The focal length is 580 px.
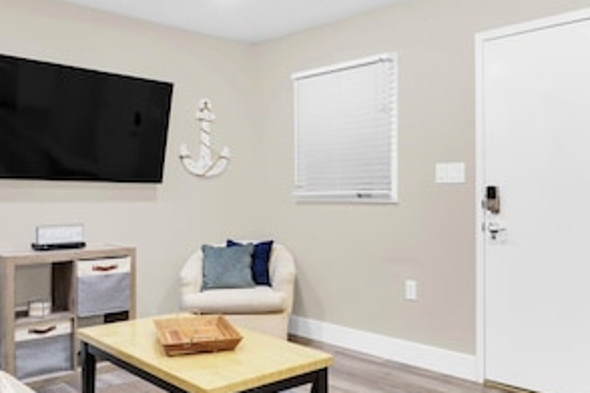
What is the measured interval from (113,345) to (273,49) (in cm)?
301

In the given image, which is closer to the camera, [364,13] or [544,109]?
[544,109]

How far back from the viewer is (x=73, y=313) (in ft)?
12.0

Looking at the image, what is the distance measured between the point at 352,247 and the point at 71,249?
73.6 inches

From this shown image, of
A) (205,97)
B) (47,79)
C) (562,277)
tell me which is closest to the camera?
(562,277)

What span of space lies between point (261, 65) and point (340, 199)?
4.90 ft

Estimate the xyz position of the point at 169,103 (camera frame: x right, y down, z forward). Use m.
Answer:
(-0.93, -0.71, 4.41)

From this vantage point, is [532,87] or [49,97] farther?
[49,97]

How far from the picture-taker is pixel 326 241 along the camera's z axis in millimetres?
4357

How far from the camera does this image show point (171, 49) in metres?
4.49

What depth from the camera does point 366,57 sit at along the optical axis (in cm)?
403

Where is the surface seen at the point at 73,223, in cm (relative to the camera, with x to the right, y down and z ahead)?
(-149, 18, 403)

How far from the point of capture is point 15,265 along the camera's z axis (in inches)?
136

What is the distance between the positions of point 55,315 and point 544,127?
3.09m

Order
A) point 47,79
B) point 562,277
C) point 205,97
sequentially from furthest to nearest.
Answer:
point 205,97, point 47,79, point 562,277

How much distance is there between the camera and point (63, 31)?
3971 mm

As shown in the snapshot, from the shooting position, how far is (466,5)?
3445 mm

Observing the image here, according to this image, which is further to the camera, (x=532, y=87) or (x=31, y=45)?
(x=31, y=45)

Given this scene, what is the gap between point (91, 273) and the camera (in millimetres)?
3708

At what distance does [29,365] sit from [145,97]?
1937 millimetres

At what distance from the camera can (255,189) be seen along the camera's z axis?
16.4 feet

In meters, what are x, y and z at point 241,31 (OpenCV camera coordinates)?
(-0.41, -1.32, 4.61)

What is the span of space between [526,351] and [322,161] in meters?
2.00
